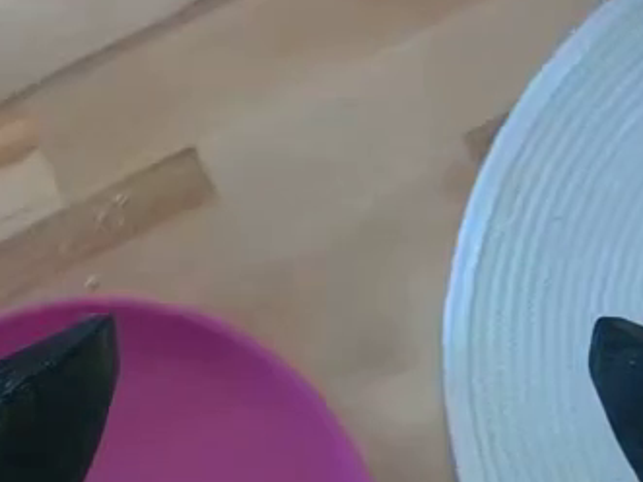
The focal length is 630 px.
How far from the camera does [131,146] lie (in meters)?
0.240

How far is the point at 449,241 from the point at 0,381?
0.194 metres

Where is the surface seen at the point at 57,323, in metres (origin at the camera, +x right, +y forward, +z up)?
(-0.091, 0.213, -0.028)

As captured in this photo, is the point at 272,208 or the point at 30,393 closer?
the point at 30,393

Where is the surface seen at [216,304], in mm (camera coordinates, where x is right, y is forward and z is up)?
(-40, 239, -24)

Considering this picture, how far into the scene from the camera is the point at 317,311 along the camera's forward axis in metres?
0.242

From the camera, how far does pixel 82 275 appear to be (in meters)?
0.235

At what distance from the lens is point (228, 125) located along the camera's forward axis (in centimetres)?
24.4

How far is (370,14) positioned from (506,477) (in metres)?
0.188

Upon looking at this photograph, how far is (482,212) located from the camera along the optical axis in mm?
248

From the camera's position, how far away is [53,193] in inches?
9.31

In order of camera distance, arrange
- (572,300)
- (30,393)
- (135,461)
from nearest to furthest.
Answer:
(30,393)
(135,461)
(572,300)

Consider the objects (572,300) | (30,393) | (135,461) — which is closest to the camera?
(30,393)

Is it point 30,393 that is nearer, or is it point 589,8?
point 30,393

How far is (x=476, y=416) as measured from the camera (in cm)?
24.3

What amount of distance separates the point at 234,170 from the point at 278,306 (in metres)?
0.055

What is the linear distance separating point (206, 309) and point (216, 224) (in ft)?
0.108

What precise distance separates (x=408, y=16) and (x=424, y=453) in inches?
6.75

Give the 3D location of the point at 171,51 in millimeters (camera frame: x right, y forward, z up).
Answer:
(-59, 243, 74)

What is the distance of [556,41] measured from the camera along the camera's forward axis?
0.256 metres

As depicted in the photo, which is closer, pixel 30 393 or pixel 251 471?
pixel 30 393

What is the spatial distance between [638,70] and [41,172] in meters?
0.240

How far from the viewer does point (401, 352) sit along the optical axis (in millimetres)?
244
